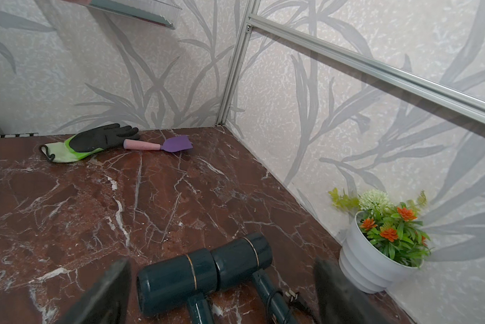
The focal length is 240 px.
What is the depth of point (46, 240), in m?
0.418
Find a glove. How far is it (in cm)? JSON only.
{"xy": [106, 137], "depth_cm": 66.5}
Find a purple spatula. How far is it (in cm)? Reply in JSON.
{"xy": [179, 143], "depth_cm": 74.7}
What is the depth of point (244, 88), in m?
0.918
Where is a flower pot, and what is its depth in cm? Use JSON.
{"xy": [372, 271], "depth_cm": 46.3}
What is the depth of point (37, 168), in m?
0.538
